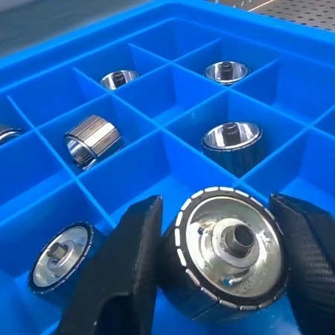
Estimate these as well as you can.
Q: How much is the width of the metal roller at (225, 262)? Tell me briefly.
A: The metal roller at (225, 262): about 37 mm.
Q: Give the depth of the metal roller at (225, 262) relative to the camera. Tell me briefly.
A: 78 mm, roughly.
